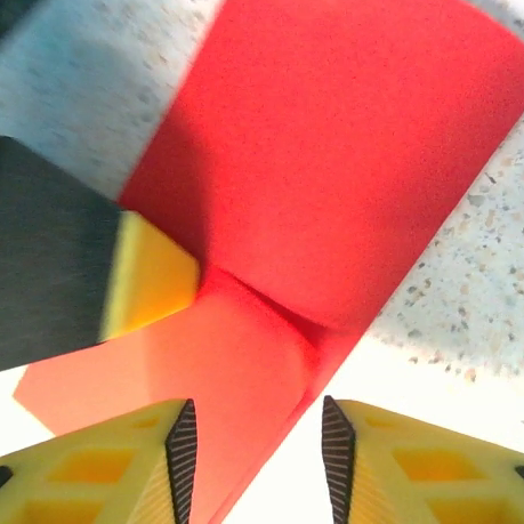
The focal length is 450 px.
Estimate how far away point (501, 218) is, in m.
0.128
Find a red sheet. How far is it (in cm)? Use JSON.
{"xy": [344, 106], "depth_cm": 13.9}
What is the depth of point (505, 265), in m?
0.128
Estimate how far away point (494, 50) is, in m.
0.126
